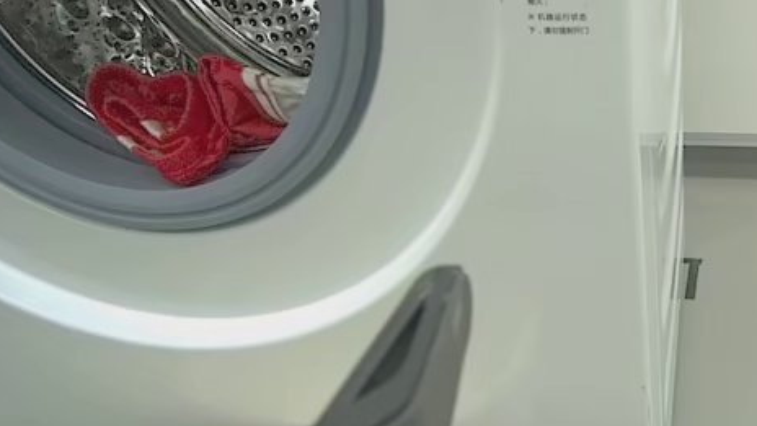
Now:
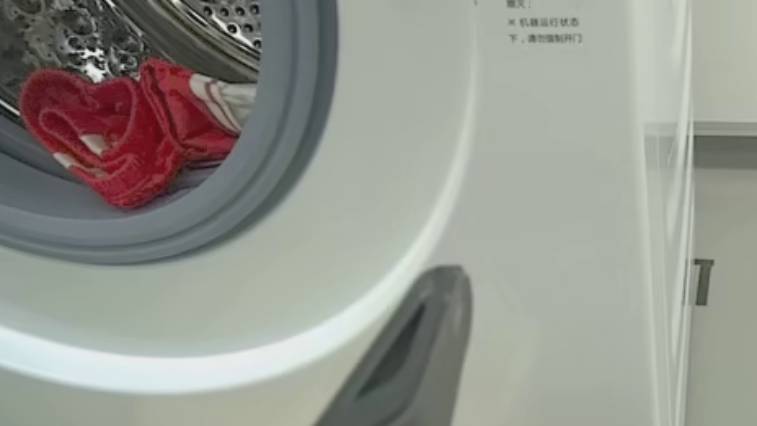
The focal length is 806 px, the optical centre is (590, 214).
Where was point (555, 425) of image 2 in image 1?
[558, 377]
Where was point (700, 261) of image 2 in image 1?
[689, 260]
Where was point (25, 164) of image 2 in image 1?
[90, 145]
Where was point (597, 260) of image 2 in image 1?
[598, 223]
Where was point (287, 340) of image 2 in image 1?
[323, 301]
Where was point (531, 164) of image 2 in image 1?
[543, 138]
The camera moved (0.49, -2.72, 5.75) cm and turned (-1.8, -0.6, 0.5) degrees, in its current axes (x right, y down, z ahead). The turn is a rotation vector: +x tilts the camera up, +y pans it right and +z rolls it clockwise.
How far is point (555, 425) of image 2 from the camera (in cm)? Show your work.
Match in image 1: (558, 377)
Lens distortion: small
Corrected for the turn = (558, 377) rotated by (1.8, 0.6, -0.5) degrees = (568, 351)
Parallax in y = 351 − 425 = -74 px
Pixels from centre = 351 − 214 = 137 px
Depth = (focal length × move down − pixels from centre × move ahead) / parallax = (806 × (-2.72) − 137 × 5.75) / (-74) = (-2192.32 − 787.75) / (-74) = -2980.07 / (-74) = 40.3 cm
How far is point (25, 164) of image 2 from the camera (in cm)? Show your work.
Match in image 1: (90, 145)
Lens distortion: too large to triangulate
Depth ≈ 42.5 cm
